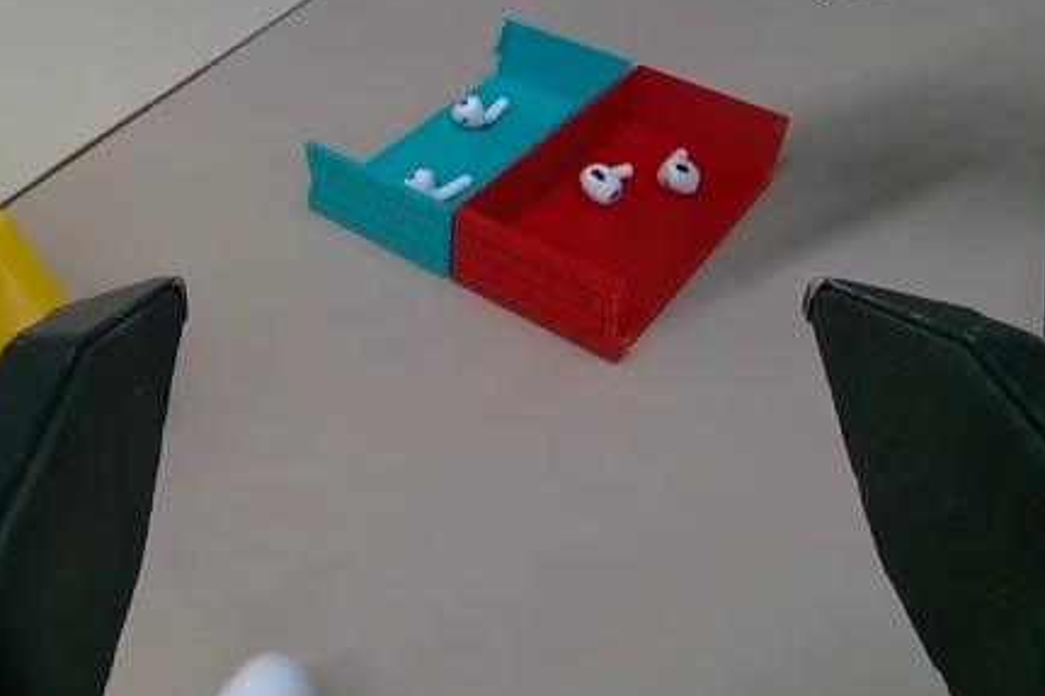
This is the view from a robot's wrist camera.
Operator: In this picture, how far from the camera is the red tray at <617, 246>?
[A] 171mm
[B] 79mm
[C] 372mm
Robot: C
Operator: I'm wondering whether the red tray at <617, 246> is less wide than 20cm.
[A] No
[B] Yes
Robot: B
